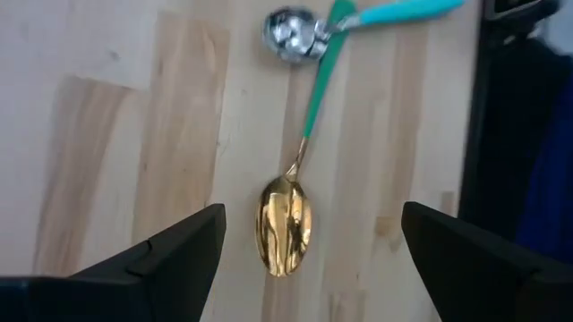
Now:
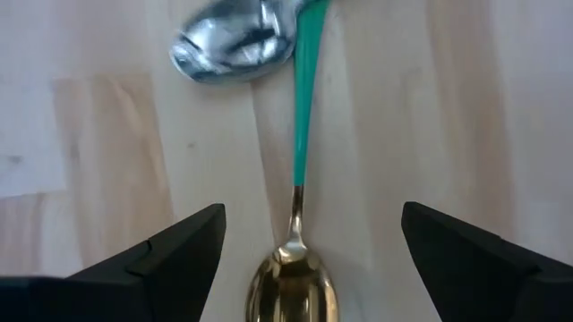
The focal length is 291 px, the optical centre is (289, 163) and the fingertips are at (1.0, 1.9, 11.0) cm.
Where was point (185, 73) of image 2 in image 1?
[264, 41]
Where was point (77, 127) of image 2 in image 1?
[168, 50]
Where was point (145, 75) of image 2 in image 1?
[227, 33]
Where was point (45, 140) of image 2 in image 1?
[141, 50]
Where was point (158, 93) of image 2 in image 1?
[232, 48]
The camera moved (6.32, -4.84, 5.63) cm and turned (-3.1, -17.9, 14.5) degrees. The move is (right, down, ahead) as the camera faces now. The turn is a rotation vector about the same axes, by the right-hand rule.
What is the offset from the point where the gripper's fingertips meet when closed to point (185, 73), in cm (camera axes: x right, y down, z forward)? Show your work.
Same point in image 1: (264, 41)
Lens distortion: small
Without the rotation = (264, 41) rotated by (3.1, 17.9, -14.5) degrees = (322, 20)
Shift in x = 322 - 185 = 137 px
Pixels from centre = 322 - 289 = 33 px
Depth = (focal length · move right - pixels from centre · move ahead) / shift = (291 · 6.32 - 33 · 5.63) / 137 = (1839.12 - 185.79) / 137 = 1653.33 / 137 = 12.1 cm
Right of the camera = (x - centre x) · depth / focal length = (185 - 289) · 12.1 / 291 = -4.3 cm
Down from the camera = (y - centre y) · depth / focal length = (73 - 163) · 12.1 / 291 = -3.7 cm
Offset = (right, down, depth) - fingertips = (-4.3, -3.7, 12.1) - (1.0, 1.9, 11.0) = (-5.3, -5.6, 1.1) cm
Would closing now pinch that exact spot? no
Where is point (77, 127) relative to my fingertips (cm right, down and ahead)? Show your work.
Same point in image 1: (168, 50)
Lens distortion: small
Without the rotation = (168, 50) rotated by (3.1, 17.9, -14.5) degrees = (239, 63)
Shift in x = 239 - 77 = 162 px
Pixels from centre = 239 - 289 = -50 px
Depth = (focal length · move right - pixels from centre · move ahead) / shift = (291 · 6.32 - (-50) · 5.63) / 162 = (1839.12 - (-281.5)) / 162 = 2120.62 / 162 = 13.1 cm
Right of the camera ≈ -9.7 cm
Down from the camera ≈ -1.7 cm
Offset = (right, down, depth) - fingertips = (-9.7, -1.7, 13.1) - (1.0, 1.9, 11.0) = (-10.7, -3.6, 2.1) cm
Would closing now pinch that exact spot? no
